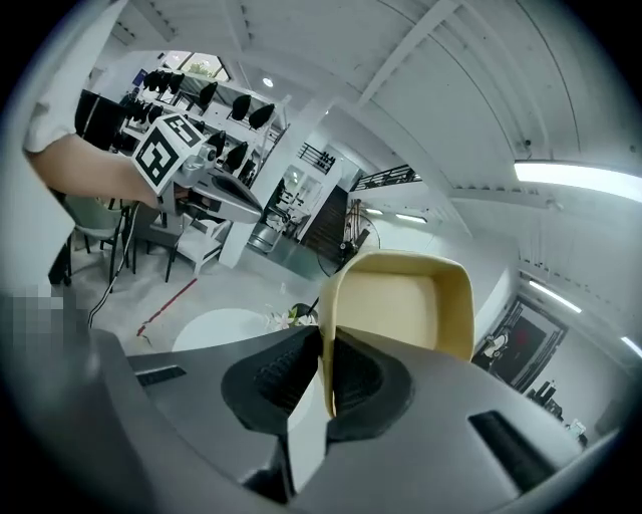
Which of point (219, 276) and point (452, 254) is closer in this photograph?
point (219, 276)

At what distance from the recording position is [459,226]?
2.795 meters

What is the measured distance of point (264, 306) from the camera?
169.2 cm

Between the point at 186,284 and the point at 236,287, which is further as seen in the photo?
the point at 236,287

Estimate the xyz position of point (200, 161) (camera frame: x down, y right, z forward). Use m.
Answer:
(-0.150, -0.198, 0.183)

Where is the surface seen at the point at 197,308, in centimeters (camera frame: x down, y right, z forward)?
(49.7, -112.7, 109.1)

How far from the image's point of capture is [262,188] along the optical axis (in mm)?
1712

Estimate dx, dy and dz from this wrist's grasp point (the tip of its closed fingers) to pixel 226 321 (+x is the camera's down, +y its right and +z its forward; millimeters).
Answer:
(220, -378, 411)

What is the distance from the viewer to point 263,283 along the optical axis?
2.050 m

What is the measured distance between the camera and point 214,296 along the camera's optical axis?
133.3 centimetres

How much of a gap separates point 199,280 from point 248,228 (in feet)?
2.882

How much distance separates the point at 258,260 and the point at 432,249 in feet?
12.624

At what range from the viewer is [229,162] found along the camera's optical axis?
1093mm

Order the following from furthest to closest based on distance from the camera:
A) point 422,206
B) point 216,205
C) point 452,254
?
point 422,206
point 452,254
point 216,205

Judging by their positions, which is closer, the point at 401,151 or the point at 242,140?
the point at 242,140

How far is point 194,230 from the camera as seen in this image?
5.358 feet

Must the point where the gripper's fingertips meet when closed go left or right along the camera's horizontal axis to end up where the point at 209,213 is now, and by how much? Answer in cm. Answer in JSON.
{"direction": "left", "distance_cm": 16.7}

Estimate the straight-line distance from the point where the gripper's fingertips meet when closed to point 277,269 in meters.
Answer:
2.258

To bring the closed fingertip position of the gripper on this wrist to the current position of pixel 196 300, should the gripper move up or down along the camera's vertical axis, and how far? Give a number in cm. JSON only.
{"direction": "down", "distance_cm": 39.1}

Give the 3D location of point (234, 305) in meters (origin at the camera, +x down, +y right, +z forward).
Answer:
(0.550, -0.929, 1.419)

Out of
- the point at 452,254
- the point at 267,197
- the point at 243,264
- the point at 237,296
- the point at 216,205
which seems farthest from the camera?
the point at 452,254

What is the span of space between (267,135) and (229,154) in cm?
43.0

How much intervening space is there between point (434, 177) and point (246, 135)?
2586 millimetres

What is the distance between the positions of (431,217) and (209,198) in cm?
475.1

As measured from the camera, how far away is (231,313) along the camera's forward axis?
0.564 metres

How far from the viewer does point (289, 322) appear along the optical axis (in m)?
0.534

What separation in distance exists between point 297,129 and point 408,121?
56.84 inches
